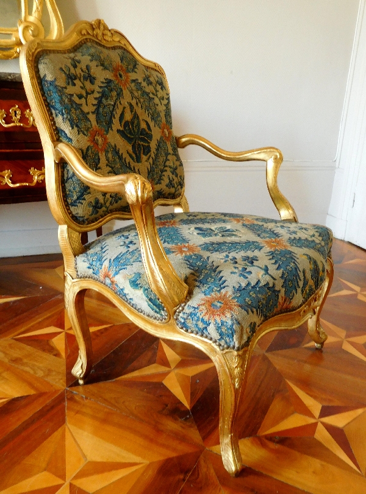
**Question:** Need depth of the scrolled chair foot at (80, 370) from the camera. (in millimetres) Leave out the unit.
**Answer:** 1790

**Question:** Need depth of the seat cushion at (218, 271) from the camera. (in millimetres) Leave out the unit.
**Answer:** 1438

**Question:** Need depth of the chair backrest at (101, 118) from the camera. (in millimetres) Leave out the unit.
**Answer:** 1681

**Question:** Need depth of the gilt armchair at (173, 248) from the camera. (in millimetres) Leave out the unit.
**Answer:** 1547

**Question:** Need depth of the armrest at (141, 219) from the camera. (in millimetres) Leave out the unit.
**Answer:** 1380

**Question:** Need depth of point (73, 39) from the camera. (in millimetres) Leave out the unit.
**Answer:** 1687

